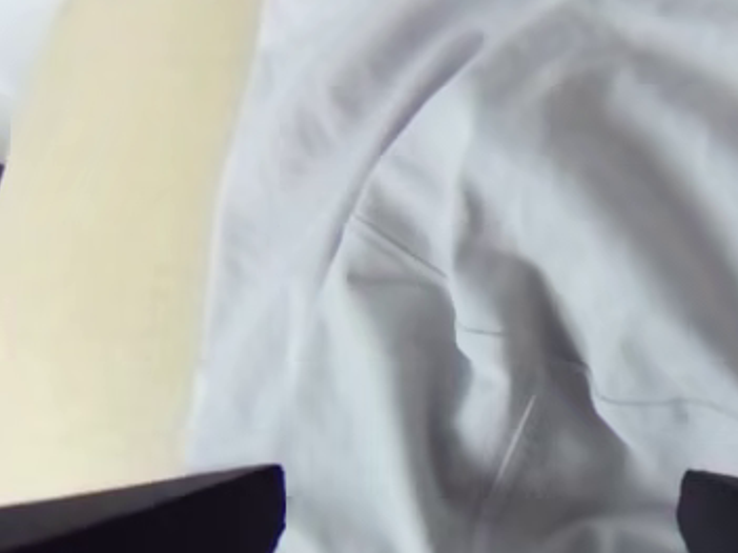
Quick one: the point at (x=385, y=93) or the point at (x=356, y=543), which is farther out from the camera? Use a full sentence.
Out of the point at (x=356, y=543) and the point at (x=385, y=93), the one further from the camera is the point at (x=385, y=93).

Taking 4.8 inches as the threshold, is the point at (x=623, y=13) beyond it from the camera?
Yes

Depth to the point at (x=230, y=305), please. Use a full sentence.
The distance from the camera to the point at (x=230, y=305) is 13 inches.

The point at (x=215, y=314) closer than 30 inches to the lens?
Yes

